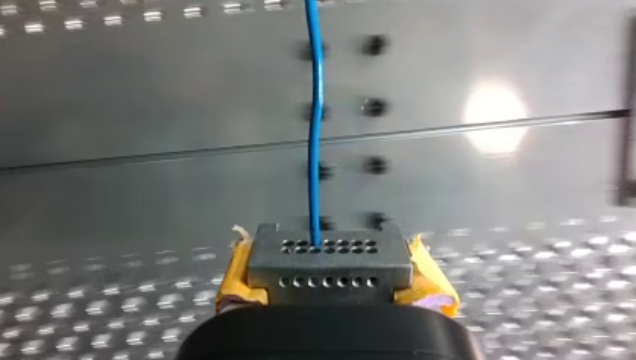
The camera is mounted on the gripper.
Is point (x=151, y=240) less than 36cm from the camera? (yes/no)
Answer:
Yes
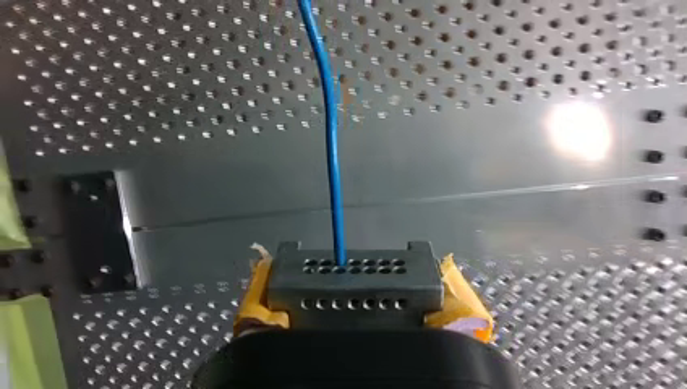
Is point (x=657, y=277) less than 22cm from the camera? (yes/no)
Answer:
No
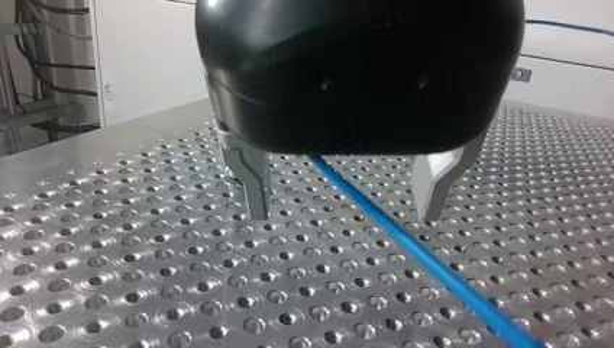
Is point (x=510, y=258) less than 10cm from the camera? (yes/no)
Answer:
No
